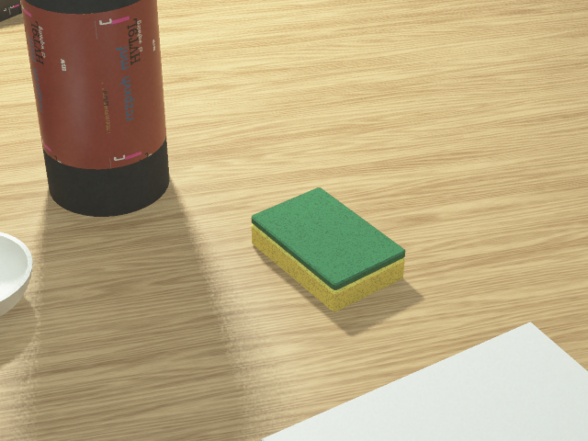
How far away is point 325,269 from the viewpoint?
0.691 m

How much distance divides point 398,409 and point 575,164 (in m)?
0.369

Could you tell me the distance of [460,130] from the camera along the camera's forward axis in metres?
0.875

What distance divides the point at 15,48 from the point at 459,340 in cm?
51.8

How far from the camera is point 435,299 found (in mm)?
707

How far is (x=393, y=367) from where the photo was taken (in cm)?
65.5

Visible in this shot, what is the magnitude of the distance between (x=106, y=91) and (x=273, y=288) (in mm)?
168

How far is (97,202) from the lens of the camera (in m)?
0.770

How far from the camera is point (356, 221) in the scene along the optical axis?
0.733 m

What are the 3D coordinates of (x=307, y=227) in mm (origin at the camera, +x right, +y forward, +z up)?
(9, 727, -5)

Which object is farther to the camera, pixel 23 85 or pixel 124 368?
pixel 23 85

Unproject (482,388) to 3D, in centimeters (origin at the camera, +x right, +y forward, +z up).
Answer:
(9.3, 54.3, -8.2)

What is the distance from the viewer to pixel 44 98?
0.736 m

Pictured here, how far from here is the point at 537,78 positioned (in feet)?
3.098

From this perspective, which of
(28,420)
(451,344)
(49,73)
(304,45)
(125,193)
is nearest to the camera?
(28,420)

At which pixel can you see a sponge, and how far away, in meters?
(328, 248), 0.709 meters

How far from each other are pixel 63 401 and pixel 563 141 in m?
0.443
